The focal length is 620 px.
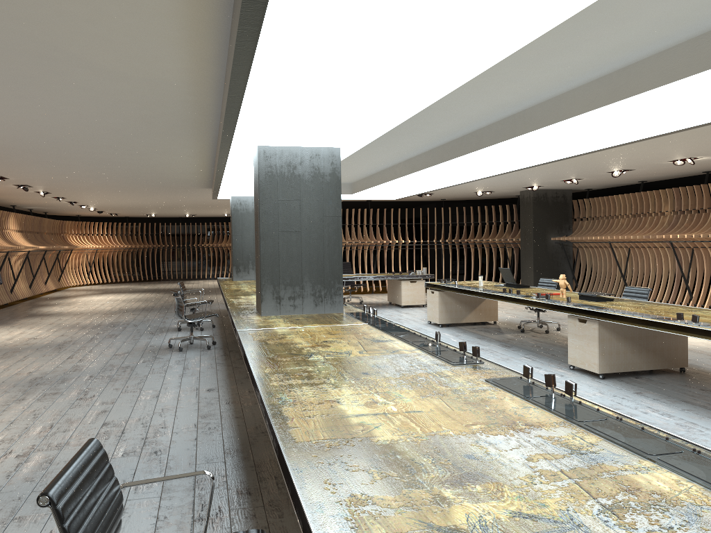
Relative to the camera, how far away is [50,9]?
330 cm

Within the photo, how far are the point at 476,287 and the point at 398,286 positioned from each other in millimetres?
4406

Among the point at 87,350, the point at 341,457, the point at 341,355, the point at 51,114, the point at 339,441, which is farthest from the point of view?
the point at 87,350

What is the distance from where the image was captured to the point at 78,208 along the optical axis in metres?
20.0

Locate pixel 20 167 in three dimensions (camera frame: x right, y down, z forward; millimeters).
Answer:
(-5283, -1393, 9709)

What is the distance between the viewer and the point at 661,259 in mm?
12986

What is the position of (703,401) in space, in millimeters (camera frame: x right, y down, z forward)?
(3176, 1328, 5615)

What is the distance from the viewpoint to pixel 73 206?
748 inches

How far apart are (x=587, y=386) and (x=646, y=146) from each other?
4.00 m

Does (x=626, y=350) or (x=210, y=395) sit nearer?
(x=210, y=395)

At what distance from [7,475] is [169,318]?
8.88m

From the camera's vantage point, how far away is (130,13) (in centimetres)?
338

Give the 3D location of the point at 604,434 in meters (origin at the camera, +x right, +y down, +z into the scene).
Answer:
(0.94, 0.68, 2.33)

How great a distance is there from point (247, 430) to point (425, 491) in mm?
3361

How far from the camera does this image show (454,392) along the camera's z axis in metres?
3.07

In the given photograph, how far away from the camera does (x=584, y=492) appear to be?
1829mm

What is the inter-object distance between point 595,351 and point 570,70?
3.27 m

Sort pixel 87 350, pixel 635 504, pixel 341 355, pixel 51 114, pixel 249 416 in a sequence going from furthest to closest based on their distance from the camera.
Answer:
pixel 87 350 → pixel 51 114 → pixel 249 416 → pixel 341 355 → pixel 635 504

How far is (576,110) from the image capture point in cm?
516

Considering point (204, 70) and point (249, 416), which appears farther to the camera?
point (249, 416)

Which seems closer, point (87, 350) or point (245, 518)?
point (245, 518)

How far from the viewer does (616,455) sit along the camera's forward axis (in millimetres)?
2135

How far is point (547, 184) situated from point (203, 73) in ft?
36.1
